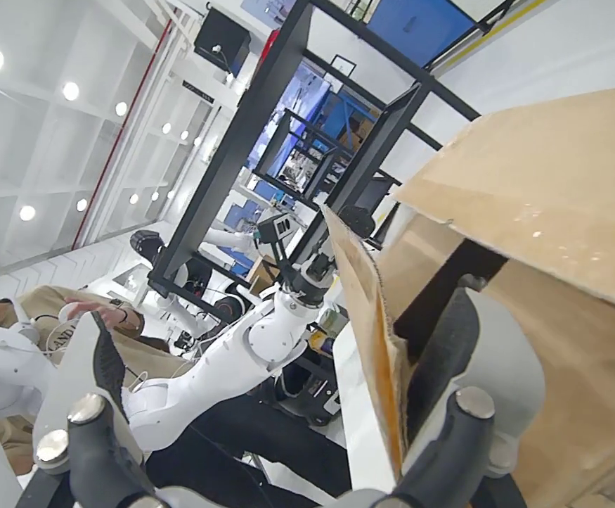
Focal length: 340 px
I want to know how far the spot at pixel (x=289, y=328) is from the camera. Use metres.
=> Approximately 0.539 m.
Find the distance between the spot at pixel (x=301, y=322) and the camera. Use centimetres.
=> Approximately 53.6 cm.
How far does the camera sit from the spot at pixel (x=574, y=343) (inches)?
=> Approximately 5.6 in.
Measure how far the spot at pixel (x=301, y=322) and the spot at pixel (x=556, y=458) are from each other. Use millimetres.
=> Approximately 429 mm.
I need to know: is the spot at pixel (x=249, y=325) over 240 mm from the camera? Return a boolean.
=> True
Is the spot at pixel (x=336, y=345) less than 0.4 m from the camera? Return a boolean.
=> False
